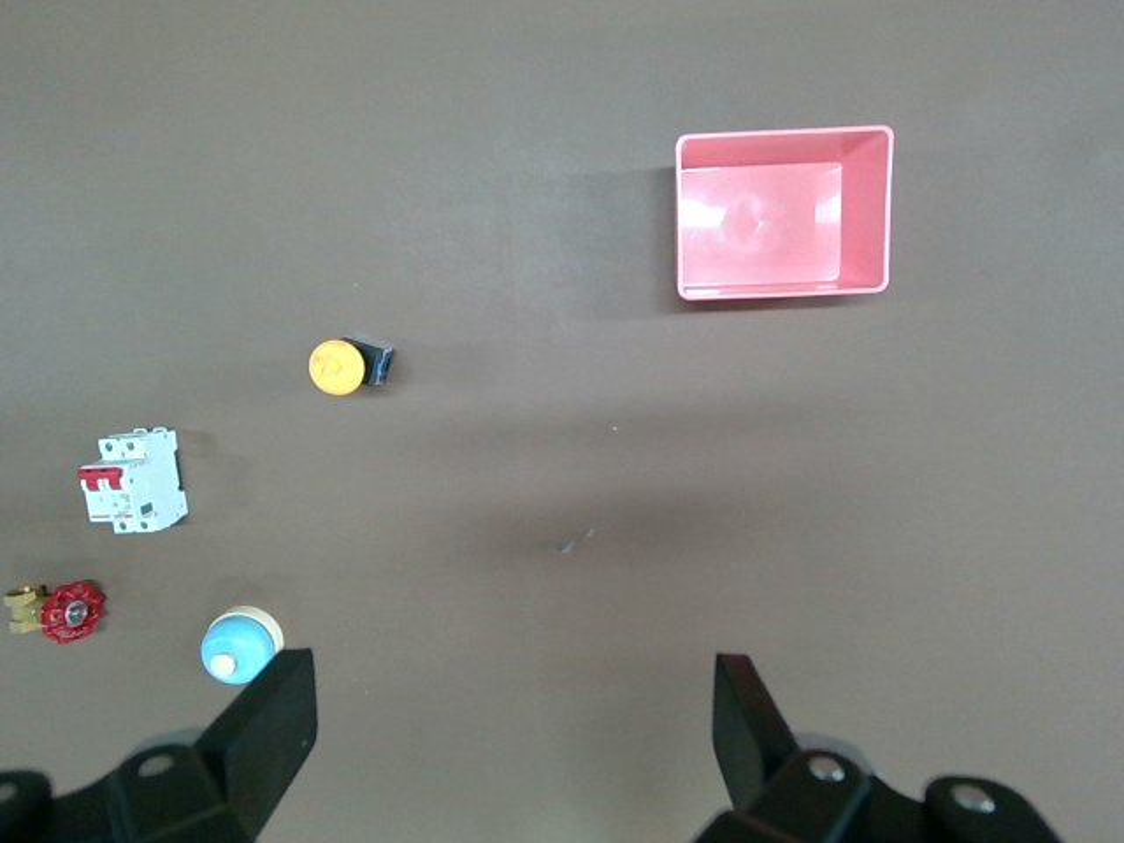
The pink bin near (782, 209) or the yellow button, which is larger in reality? The pink bin.
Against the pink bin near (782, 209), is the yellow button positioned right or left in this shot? Left.
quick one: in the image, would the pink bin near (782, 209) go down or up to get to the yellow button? Down.
